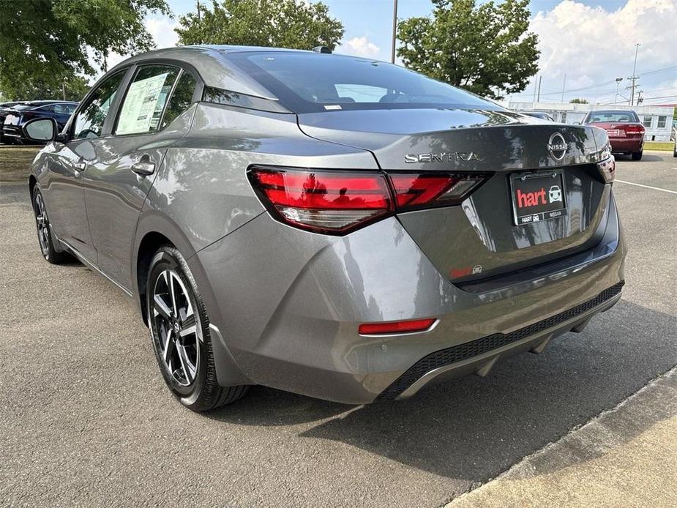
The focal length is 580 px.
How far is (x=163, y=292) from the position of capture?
2.67 meters

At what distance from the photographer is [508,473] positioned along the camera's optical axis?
218cm

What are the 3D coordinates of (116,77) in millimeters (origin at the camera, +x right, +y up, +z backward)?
(-1372, 1085, -3553)

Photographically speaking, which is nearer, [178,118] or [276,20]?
[178,118]

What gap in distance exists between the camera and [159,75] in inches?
118

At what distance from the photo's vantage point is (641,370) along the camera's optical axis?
3039 mm

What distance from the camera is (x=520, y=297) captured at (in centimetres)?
208

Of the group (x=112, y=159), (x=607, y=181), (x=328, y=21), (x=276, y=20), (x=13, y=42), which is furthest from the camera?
(x=328, y=21)

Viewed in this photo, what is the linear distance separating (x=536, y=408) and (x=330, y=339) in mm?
1283

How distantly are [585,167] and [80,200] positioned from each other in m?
2.86

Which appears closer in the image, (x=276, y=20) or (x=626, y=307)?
(x=626, y=307)

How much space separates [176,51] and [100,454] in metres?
1.96

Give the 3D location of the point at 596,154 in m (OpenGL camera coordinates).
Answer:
(1.09, 0.42, -2.43)

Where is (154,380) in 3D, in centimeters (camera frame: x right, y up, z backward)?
(-93, -64, -292)

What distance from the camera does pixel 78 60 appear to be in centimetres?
1311

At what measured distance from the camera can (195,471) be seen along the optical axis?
2180 mm

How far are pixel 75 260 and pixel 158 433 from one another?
10.5 feet

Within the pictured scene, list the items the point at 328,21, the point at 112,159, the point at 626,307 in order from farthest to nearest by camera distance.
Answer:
the point at 328,21 → the point at 626,307 → the point at 112,159

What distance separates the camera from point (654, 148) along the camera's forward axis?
2527 cm

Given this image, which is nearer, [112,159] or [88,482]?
[88,482]

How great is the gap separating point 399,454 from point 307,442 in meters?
0.38

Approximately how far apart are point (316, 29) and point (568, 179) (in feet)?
125

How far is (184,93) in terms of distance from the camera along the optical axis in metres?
2.71
